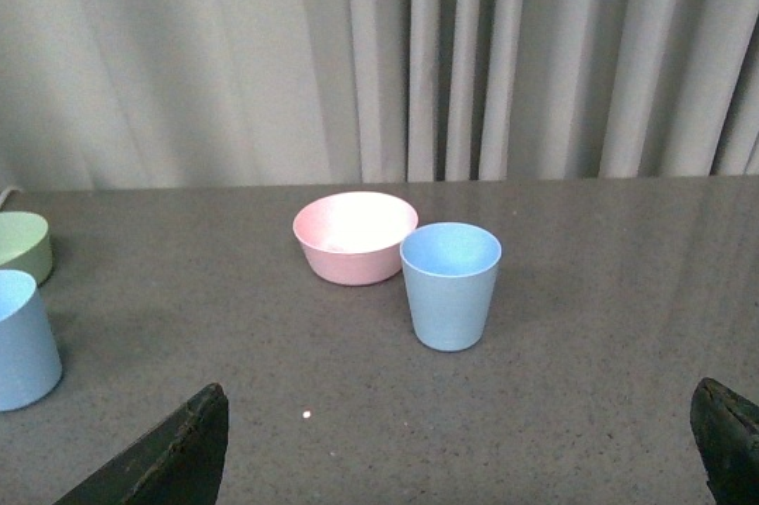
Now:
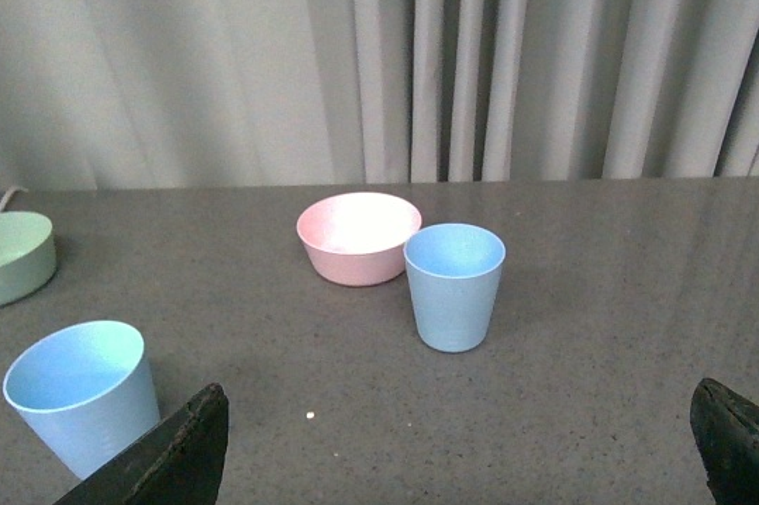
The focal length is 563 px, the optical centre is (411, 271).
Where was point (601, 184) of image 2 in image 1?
[598, 183]
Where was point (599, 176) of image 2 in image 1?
[595, 175]
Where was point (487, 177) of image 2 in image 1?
[484, 176]
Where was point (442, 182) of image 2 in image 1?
[439, 181]
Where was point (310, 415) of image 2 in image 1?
[306, 414]
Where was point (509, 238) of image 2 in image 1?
[505, 237]
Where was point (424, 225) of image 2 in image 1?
[420, 224]
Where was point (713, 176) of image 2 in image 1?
[709, 174]
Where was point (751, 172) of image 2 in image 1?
[747, 170]
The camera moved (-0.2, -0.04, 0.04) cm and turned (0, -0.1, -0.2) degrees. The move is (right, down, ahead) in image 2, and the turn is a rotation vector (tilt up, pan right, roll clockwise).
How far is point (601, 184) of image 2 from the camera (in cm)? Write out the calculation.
Match in image 1: (598, 183)
Lens distortion: small
Corrected for the turn = (598, 183) rotated by (0, 0.1, 0.2) degrees = (599, 184)
Parallax in x = 599 - 601 = -2 px, too small to triangulate
Depth by eye ≈ 71.6 cm
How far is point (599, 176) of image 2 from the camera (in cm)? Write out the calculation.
Match in image 1: (595, 175)
Lens distortion: small
Corrected for the turn = (595, 175) rotated by (0, 0.1, 0.2) degrees = (596, 176)
Parallax in x = 596 - 599 = -3 px, too small to triangulate
Depth by eye ≈ 75.6 cm
